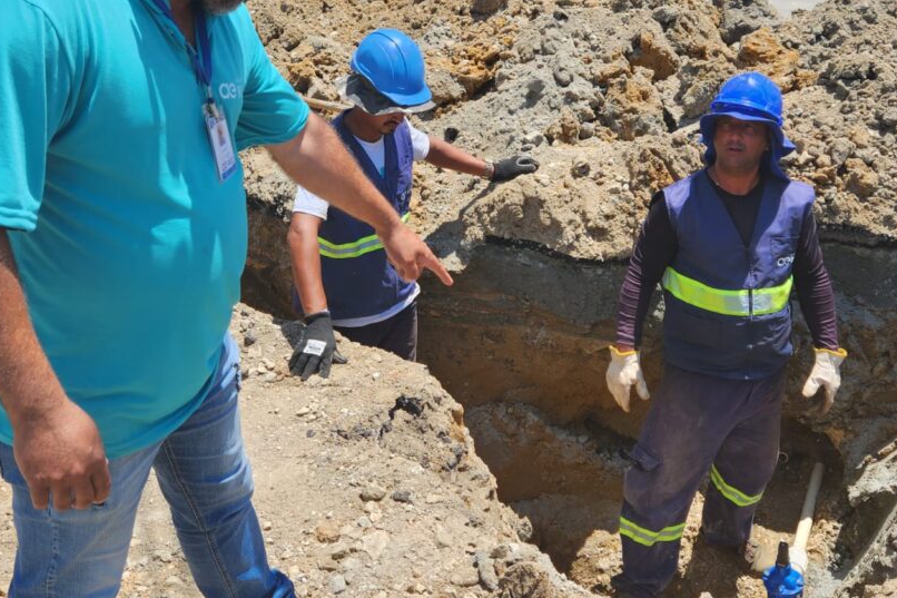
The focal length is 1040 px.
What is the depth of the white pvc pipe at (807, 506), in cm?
438.3
